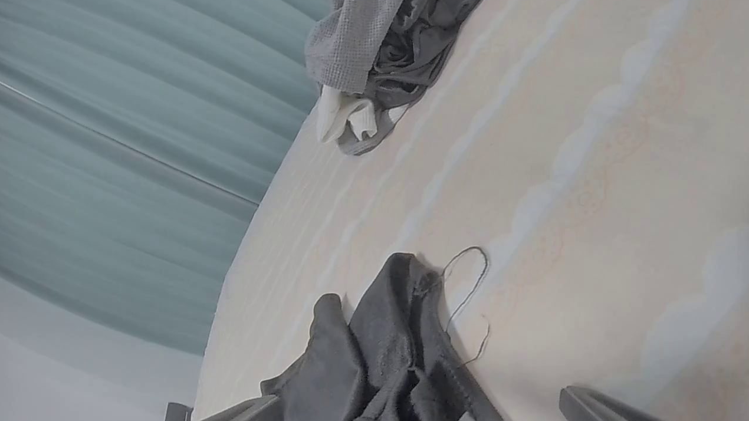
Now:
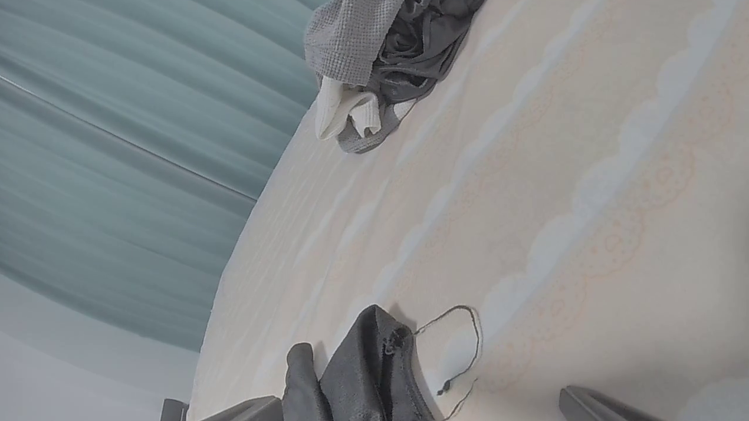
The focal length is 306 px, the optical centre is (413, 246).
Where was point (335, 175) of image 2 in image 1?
[336, 176]
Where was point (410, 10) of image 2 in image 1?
[401, 23]
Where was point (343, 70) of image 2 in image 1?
[341, 79]
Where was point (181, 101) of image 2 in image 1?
[184, 108]
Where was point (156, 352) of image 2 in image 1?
[160, 357]
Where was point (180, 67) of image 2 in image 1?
[182, 75]
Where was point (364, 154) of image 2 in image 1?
[362, 156]
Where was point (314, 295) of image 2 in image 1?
[317, 286]
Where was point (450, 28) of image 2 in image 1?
[438, 38]
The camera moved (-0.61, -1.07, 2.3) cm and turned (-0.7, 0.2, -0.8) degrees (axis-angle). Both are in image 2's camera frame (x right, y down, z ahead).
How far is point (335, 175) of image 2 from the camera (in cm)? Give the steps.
Match in image 1: (336, 176)
Lens distortion: small
Corrected for the turn = (336, 176) rotated by (0.7, -0.2, 0.8) degrees = (336, 171)
Shift in y = 171 - 175 = -4 px, too small to triangulate
Depth: about 36.1 cm
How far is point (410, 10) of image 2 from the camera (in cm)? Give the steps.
Match in image 1: (401, 23)
Lens distortion: too large to triangulate
Depth: about 21.3 cm
